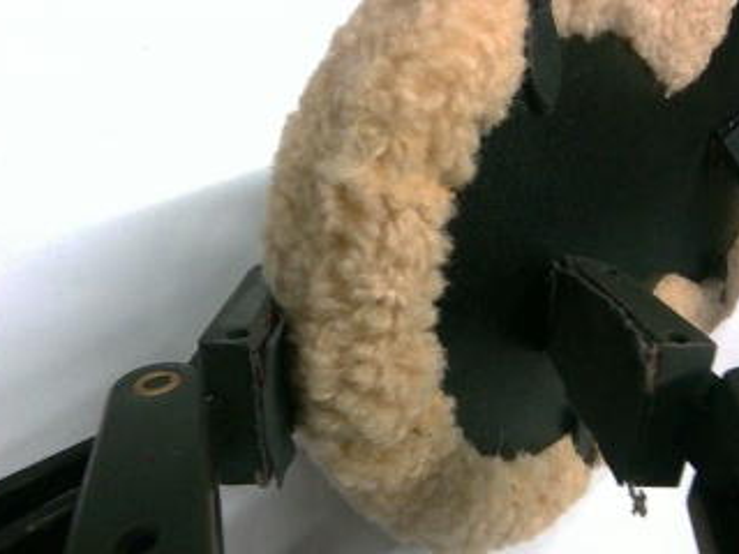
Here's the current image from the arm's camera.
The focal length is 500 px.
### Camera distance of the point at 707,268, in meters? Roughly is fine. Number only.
0.19

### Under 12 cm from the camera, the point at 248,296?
yes

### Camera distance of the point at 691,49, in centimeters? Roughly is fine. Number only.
11

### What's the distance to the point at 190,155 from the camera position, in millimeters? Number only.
166

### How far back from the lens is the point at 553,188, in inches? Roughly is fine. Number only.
4

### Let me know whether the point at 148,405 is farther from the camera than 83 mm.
no

